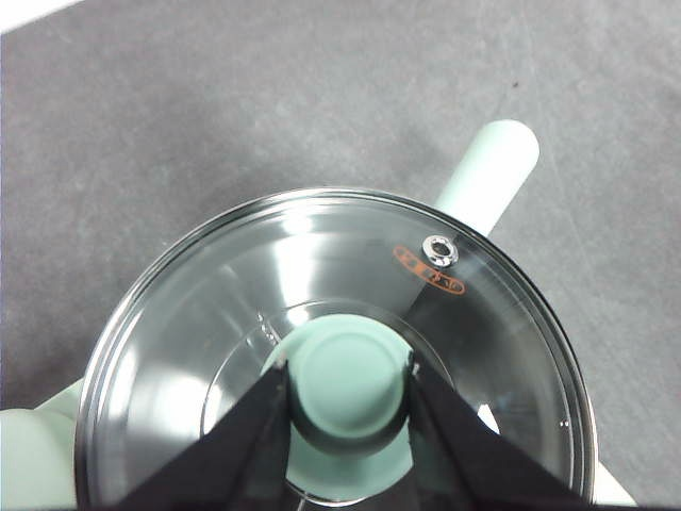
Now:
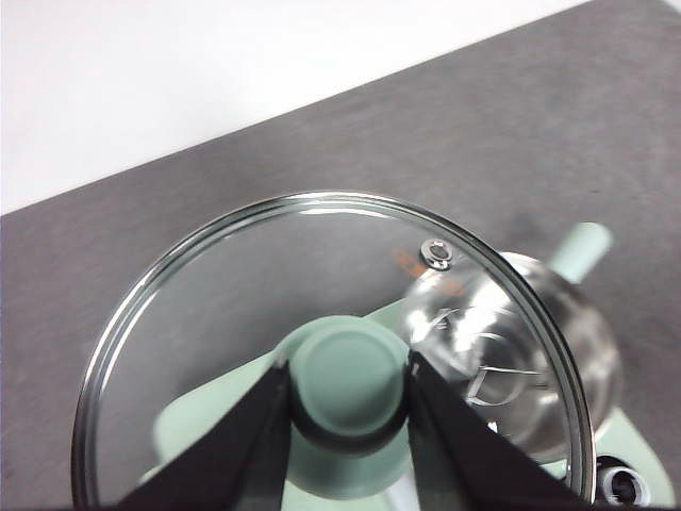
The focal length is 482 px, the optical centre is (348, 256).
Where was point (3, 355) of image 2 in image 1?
out of view
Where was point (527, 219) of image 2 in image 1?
[420, 139]
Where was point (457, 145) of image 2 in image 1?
[310, 39]
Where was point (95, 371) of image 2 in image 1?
moved
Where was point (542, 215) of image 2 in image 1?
[441, 129]
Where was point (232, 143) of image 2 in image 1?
out of view
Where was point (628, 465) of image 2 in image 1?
out of view
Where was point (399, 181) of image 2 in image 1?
[223, 103]
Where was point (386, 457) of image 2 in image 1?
moved
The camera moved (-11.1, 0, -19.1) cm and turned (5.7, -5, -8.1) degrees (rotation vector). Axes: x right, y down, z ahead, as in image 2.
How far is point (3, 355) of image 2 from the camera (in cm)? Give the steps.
Match in image 1: out of view, so can't triangulate
Depth by eye ≈ 47.4 cm
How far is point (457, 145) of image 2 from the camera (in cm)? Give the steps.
Match in image 1: (310, 39)
Lens distortion: small
Corrected for the turn = (310, 39) rotated by (-5.7, 5, 8.1) degrees = (379, 94)
Parallax in x = 379 − 457 = -78 px
Pixels from centre = 379 − 348 = 31 px
Depth = (focal length × move right − pixels from centre × move ahead) ÷ parallax = (482 × (-11.1) − 31 × (-19.1)) ÷ (-78) = (-5350.2 − (-592.1)) ÷ (-78) = -4758.1 ÷ (-78) = 61.0 cm
